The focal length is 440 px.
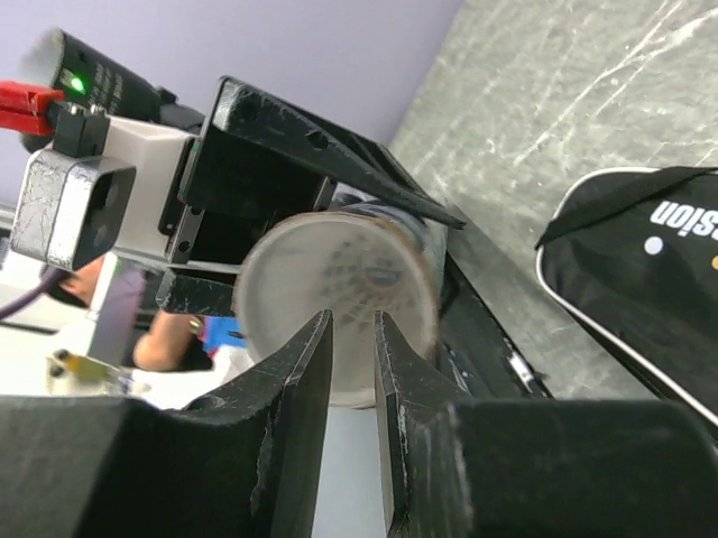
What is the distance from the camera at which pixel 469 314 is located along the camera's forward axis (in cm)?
43.9

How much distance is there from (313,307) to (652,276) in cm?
20.8

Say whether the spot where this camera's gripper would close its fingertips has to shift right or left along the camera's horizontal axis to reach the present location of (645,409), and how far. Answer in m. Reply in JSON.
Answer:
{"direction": "right", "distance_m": 0.026}

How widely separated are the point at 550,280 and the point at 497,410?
1.053ft

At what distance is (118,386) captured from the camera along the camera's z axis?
8.710 feet

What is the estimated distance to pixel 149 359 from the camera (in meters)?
1.212

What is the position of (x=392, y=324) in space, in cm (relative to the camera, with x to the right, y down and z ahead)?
(0.7, 1.7, 13.0)

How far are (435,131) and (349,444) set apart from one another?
1.417 ft

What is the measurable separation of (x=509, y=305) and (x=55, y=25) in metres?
0.665

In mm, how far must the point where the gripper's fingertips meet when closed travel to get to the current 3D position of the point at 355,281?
32

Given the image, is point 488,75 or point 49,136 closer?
point 49,136

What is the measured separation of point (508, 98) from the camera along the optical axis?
479 mm

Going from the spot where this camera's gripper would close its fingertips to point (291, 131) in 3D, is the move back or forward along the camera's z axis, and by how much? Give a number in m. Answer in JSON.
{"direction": "forward", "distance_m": 0.046}

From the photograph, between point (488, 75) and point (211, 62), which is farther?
point (211, 62)

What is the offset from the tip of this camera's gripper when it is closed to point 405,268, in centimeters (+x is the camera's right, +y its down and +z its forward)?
(1.8, -1.8, 0.1)

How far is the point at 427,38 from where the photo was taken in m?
0.678

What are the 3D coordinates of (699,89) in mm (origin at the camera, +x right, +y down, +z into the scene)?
(224, -120, 295)

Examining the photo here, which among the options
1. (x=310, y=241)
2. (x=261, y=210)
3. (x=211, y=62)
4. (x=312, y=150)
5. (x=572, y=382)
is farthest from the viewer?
(x=211, y=62)

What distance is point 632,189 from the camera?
286 millimetres

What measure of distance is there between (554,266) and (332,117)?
499mm

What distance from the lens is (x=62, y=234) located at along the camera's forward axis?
157 mm

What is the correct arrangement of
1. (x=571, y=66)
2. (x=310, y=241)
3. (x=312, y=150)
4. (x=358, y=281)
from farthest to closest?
(x=571, y=66)
(x=312, y=150)
(x=358, y=281)
(x=310, y=241)

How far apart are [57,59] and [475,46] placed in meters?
0.501

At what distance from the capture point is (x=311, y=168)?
0.204 metres

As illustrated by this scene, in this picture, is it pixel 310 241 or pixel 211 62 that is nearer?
pixel 310 241

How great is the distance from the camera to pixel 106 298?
0.870 meters

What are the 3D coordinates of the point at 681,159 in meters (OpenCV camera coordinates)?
(0.210, -0.072, 0.292)
